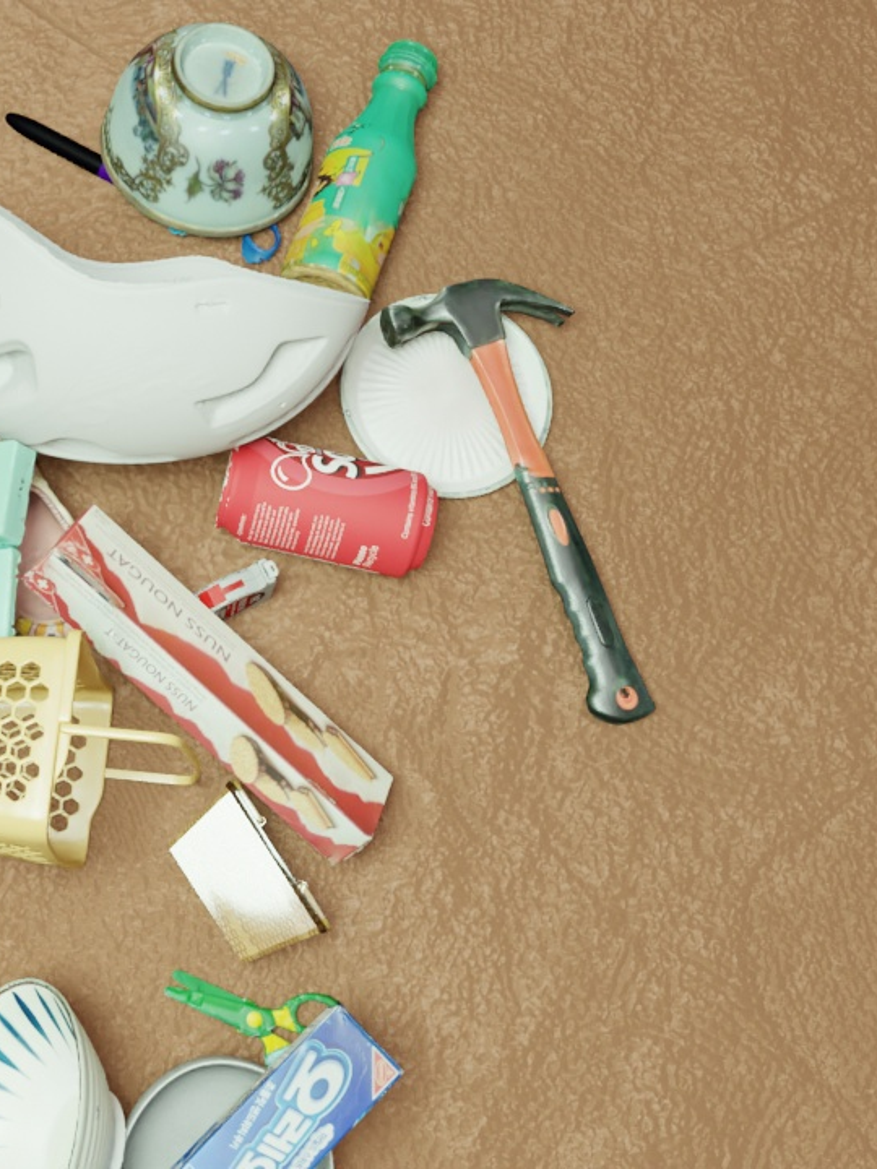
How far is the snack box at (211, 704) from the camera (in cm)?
95.5
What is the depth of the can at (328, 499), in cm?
102.3
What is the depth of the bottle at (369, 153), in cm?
109.2
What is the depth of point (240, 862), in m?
0.94
